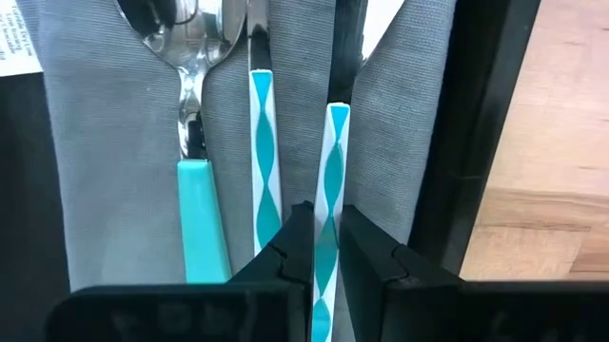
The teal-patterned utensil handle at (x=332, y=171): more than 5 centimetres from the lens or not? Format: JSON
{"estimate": true}

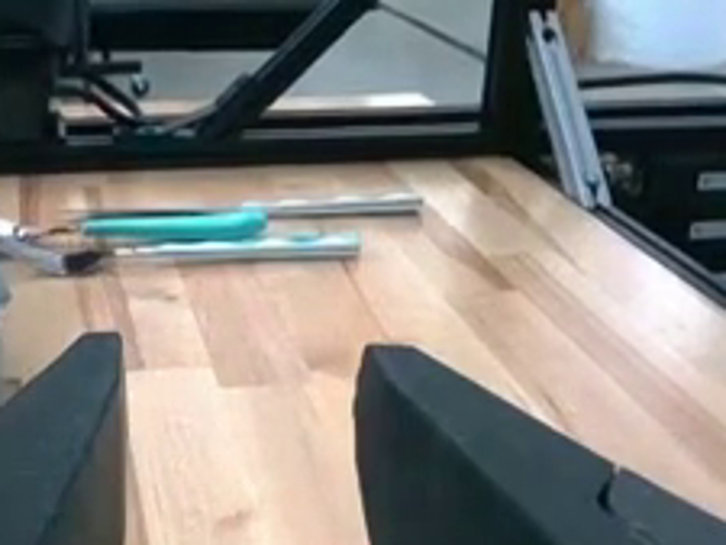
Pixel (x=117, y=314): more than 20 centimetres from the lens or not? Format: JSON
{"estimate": true}

